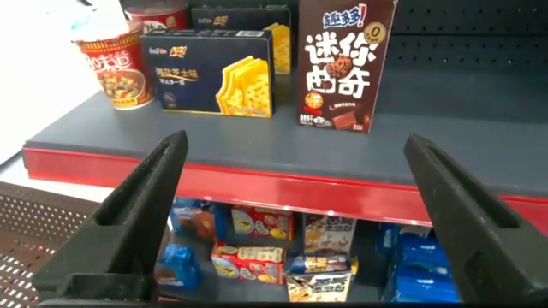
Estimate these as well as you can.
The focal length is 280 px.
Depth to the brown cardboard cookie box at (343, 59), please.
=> About 28.7 centimeters from the camera.
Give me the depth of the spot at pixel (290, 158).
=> It's 30.4 centimeters away.
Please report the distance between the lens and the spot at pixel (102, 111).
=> It's about 38.8 centimeters away.
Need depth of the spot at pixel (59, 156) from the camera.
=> It's about 33.2 centimeters away.
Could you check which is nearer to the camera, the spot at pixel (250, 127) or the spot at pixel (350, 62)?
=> The spot at pixel (350, 62) is the nearer one.
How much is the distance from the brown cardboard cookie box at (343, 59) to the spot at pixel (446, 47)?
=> Around 28.1 centimeters, point to point.
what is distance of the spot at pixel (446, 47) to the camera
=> That's 45.9 centimeters.
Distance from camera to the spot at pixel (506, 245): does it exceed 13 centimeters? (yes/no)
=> no
